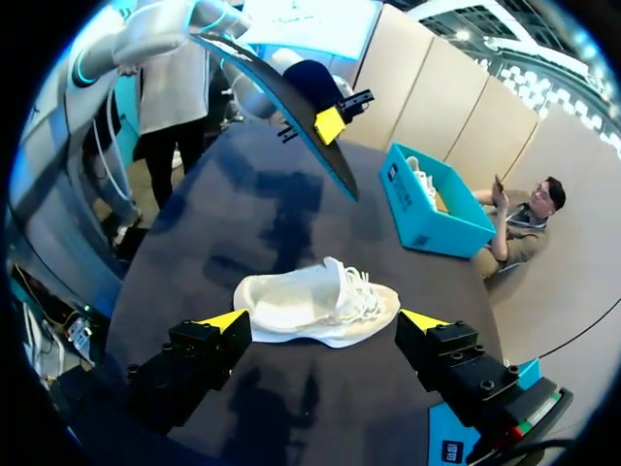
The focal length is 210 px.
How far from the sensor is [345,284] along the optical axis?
0.225 m

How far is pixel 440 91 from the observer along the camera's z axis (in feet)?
4.924

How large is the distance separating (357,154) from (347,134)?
1.293 metres

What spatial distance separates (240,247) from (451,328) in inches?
15.83

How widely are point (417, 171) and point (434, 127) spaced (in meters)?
1.856

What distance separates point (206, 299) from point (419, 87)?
239.0 cm

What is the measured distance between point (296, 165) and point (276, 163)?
0.067m

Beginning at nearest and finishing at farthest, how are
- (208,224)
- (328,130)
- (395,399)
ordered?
1. (328,130)
2. (395,399)
3. (208,224)

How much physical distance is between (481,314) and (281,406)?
568 mm

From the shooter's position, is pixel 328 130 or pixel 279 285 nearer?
pixel 328 130

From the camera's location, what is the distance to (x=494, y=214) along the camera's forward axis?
1.090m

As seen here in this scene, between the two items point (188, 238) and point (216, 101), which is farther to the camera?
point (216, 101)

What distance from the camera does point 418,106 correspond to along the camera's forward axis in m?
1.683

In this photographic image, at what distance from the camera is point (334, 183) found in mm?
617

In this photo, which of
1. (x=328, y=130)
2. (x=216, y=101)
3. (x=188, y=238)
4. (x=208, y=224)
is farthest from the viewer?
(x=216, y=101)

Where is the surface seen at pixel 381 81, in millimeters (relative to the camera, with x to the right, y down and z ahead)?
(541, -1480, 1444)

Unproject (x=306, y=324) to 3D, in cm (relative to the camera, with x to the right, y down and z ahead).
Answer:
(-2.3, 10.8, 24.1)

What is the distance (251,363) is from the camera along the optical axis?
27.0cm

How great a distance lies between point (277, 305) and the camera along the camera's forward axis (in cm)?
28.1

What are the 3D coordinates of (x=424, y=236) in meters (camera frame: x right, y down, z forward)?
(0.257, -0.006, 0.480)

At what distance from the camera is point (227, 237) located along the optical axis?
0.406 meters

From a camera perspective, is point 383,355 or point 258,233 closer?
point 383,355

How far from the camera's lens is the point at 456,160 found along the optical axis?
206.9cm
